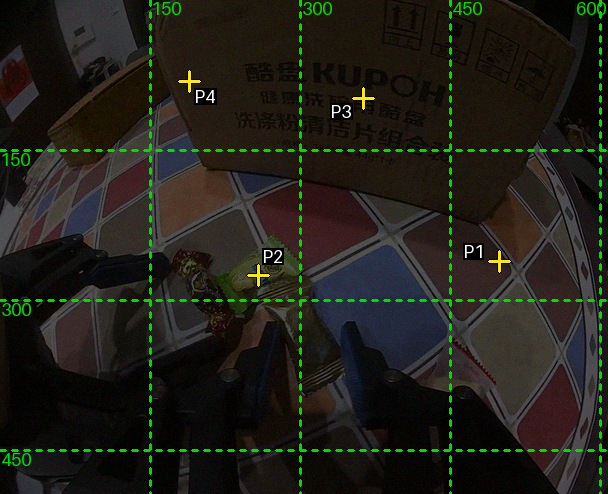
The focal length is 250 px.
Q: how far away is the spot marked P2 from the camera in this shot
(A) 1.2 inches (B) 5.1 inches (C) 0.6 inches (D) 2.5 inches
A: (B) 5.1 inches
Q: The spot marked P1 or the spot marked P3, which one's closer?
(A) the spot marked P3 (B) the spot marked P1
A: (A) the spot marked P3
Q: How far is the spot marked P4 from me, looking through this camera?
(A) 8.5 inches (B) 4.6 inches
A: (B) 4.6 inches
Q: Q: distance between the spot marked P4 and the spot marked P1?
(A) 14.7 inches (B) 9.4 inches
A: (B) 9.4 inches
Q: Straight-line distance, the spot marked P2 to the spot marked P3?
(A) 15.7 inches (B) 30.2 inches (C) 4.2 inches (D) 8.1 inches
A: (C) 4.2 inches
